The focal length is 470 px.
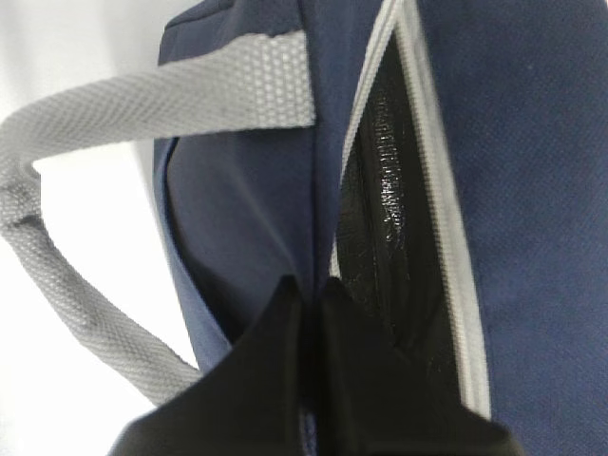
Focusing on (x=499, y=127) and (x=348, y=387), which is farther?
(x=499, y=127)

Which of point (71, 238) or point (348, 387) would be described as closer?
point (348, 387)

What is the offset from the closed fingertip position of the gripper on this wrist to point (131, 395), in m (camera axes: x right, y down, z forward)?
(-0.125, 0.099, 0.216)

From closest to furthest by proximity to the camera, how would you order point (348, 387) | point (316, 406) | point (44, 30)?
point (348, 387) < point (316, 406) < point (44, 30)

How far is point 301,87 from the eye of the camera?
94 mm

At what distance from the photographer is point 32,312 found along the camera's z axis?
314 millimetres

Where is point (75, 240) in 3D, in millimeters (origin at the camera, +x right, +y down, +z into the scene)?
(-153, 19, 316)

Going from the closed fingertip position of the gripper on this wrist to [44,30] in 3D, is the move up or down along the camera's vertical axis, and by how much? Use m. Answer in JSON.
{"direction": "up", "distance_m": 0.146}

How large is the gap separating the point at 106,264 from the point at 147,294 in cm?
3.5

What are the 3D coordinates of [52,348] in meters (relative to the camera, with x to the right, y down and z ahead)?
(-0.170, 0.092, 0.319)

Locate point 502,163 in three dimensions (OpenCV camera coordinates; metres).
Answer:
(0.047, -0.012, 0.111)

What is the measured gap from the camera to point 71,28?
30.1cm

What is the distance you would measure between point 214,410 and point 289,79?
62 millimetres

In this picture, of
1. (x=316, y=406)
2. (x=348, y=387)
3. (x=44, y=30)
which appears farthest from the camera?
(x=44, y=30)

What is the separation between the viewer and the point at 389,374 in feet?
0.243

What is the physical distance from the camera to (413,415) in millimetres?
61

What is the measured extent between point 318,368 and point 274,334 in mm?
16

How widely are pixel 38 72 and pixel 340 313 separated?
29.1 centimetres

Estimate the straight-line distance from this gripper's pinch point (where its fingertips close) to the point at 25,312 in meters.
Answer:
0.270

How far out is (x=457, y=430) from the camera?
5.7 centimetres

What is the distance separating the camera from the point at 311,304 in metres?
0.103

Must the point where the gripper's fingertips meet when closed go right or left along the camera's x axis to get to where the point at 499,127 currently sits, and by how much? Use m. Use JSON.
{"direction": "right", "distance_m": 0.044}

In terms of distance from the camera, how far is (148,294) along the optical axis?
1.084ft

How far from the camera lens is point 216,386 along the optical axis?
0.069 m

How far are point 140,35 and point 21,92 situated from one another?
0.083m

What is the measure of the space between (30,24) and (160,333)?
21.9 cm

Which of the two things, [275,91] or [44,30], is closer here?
[275,91]
